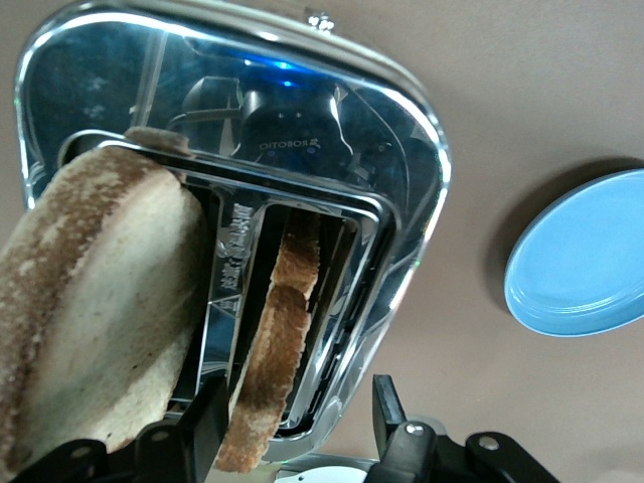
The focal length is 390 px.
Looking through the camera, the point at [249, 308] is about 17.3 cm away.
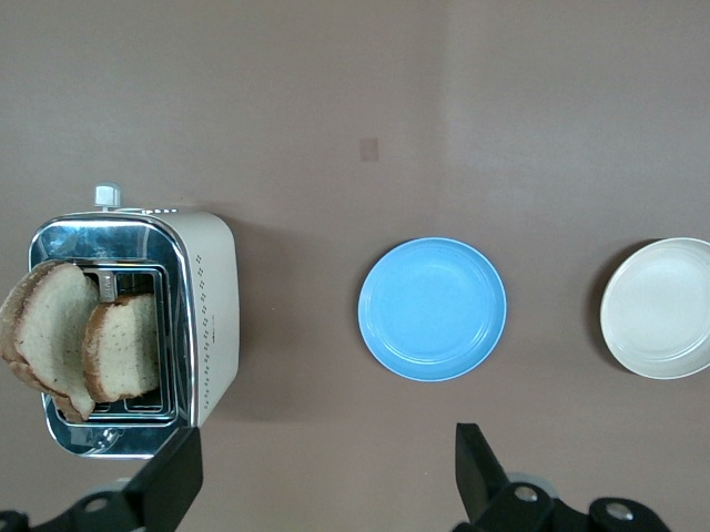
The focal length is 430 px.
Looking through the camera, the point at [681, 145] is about 56.4 cm away.
